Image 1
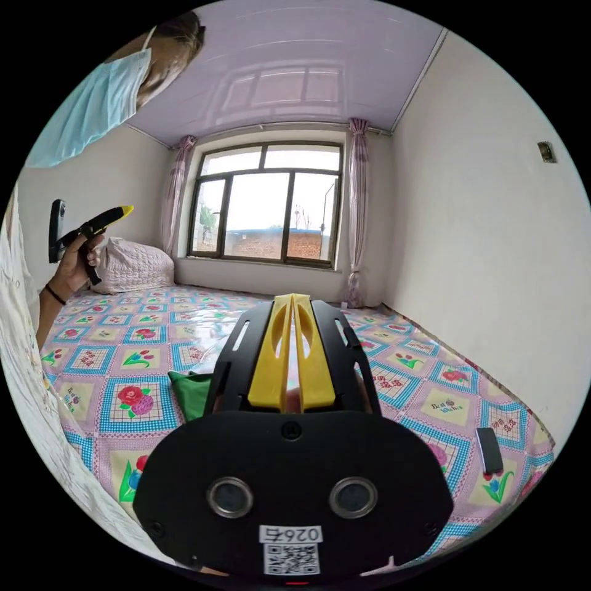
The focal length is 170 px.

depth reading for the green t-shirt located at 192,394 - 45cm
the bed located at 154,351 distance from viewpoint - 66cm
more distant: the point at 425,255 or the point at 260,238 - the point at 260,238
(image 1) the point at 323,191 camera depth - 202cm
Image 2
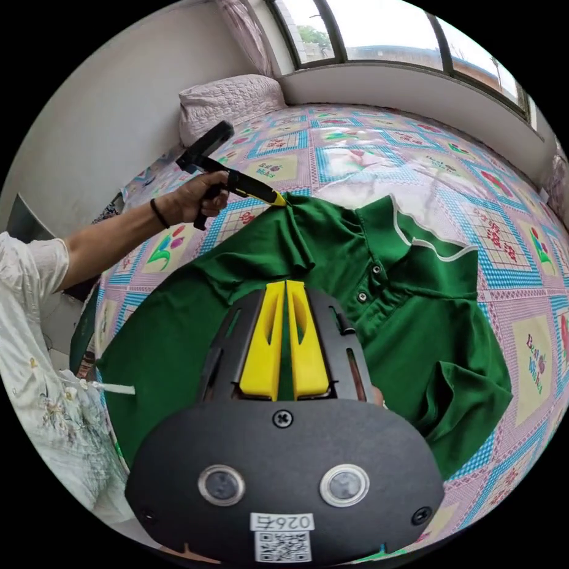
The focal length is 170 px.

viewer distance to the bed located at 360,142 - 42cm
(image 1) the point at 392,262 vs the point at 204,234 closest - the point at 392,262
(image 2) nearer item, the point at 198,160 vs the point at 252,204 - the point at 198,160
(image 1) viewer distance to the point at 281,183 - 203cm
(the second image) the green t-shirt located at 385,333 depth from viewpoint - 17cm
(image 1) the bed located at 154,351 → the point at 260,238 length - 191cm
